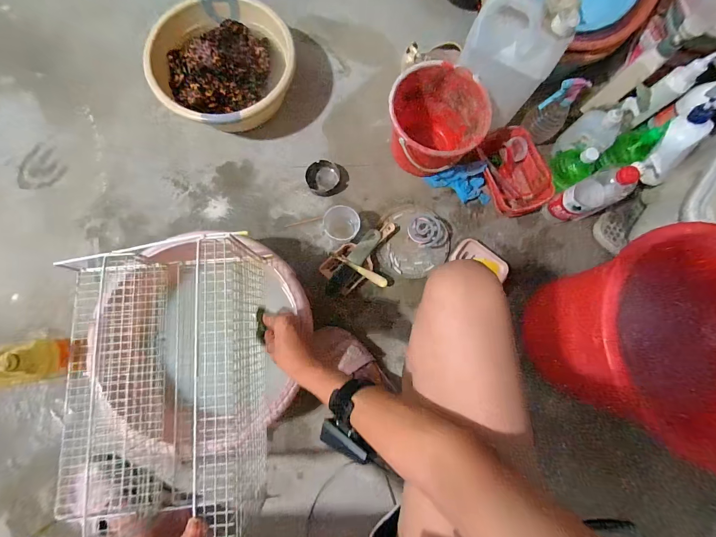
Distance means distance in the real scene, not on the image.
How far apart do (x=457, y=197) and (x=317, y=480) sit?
0.701 meters

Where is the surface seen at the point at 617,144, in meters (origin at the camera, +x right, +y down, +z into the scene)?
(0.634, -0.302, 0.769)

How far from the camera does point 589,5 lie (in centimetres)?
72.9

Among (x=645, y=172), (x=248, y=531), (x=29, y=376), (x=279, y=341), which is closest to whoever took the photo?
(x=279, y=341)

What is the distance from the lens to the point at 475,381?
31.0cm

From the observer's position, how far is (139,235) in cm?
70.0

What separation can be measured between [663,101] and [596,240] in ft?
1.095

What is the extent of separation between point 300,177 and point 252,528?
733 mm

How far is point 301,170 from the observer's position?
743 millimetres

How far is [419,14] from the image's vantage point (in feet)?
2.636

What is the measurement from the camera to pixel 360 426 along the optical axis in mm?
358

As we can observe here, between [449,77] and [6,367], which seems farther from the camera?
[449,77]

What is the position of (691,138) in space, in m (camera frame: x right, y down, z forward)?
(0.648, -0.253, 0.612)

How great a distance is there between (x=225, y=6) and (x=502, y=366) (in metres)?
0.920

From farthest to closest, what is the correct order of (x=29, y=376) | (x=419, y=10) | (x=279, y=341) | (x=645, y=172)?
(x=419, y=10), (x=645, y=172), (x=29, y=376), (x=279, y=341)

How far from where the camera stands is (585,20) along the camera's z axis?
73.6cm

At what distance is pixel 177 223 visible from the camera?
714 mm

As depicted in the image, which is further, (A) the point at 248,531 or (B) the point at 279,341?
(A) the point at 248,531

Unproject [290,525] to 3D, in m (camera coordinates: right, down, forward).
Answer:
(-0.135, 0.513, 0.630)

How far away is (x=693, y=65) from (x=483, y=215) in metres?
0.500

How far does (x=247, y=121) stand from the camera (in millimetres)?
685

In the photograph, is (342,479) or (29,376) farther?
(342,479)

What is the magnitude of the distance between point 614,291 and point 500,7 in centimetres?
53.6
